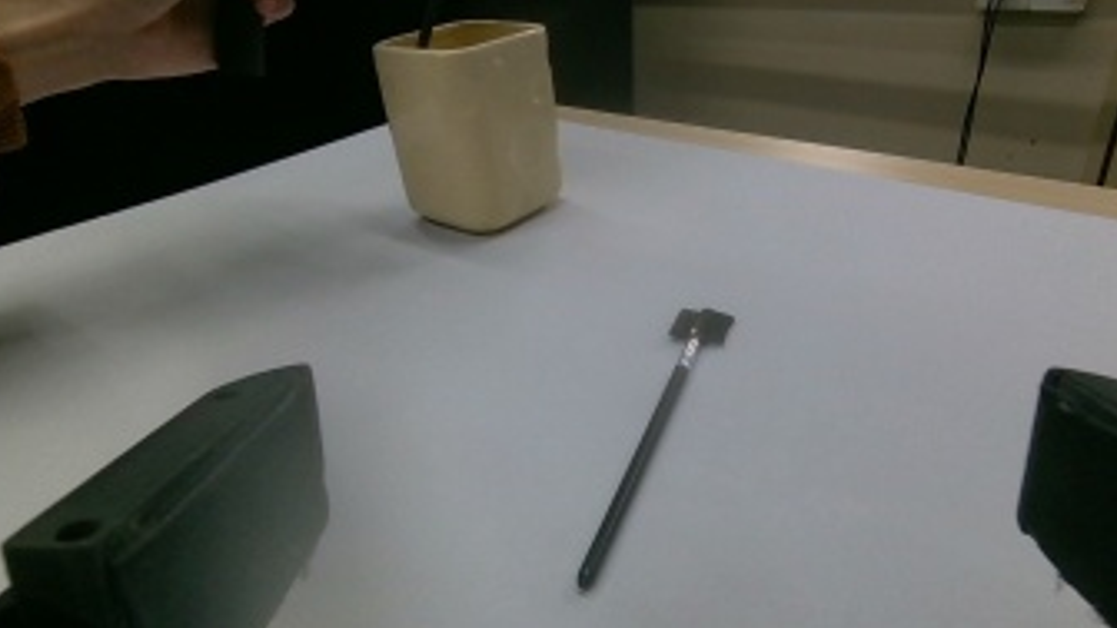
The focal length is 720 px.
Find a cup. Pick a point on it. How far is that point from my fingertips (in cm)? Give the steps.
Where the fingertips would meet: pixel (660, 397), depth ≈ 11.2 cm
Cup: pixel (467, 88), depth ≈ 39.2 cm
Forward = object depth − fingertip depth = 39.2 − 11.2 = 28.0 cm
Right of the fingertips ≈ -8.3 cm
Down from the fingertips ≈ -14.8 cm
Distance = √(forward² + right² + down²) = √(28.0² + (-8.3)² + (-14.8)²) = 32.7 cm
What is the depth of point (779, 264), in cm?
38.2
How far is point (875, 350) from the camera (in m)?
0.309
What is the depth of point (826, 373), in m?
0.299
